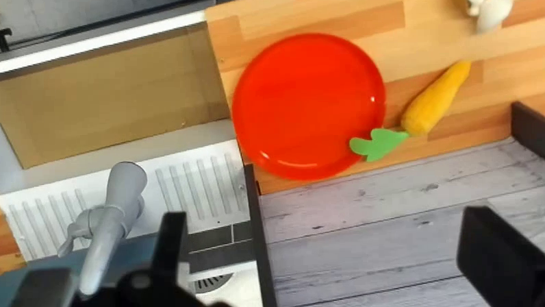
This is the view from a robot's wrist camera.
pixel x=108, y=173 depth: 62.6 centimetres.
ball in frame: No.
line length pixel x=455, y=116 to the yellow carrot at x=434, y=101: 5.3 centimetres.
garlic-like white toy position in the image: x=487, y=5
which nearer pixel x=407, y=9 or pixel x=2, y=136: Pixel x=407, y=9.
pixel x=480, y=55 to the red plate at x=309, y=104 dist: 20.6 centimetres.
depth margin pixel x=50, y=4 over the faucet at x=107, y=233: 56.5 centimetres.
